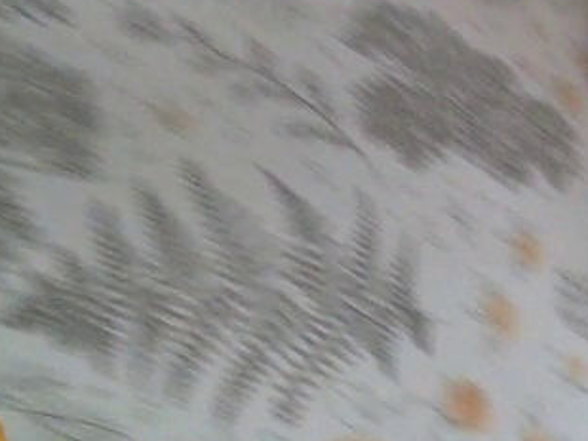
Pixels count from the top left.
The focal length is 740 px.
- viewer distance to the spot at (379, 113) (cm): 33.0
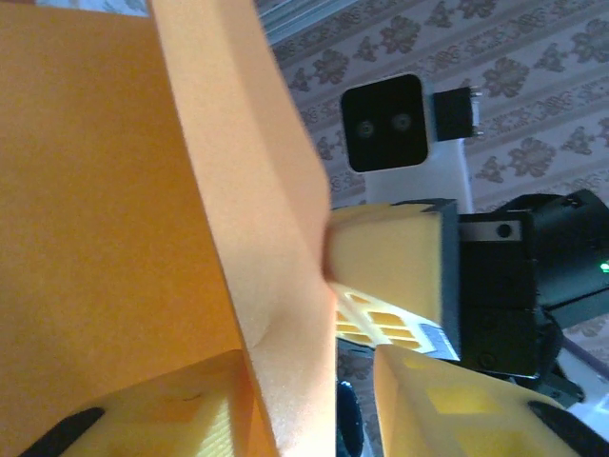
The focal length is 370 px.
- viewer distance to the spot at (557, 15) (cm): 56.7
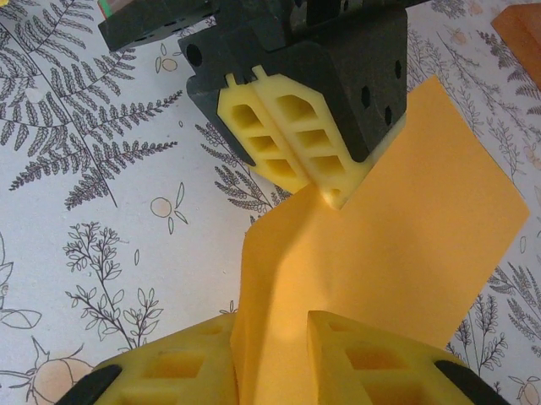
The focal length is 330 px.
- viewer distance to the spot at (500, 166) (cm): 21.4
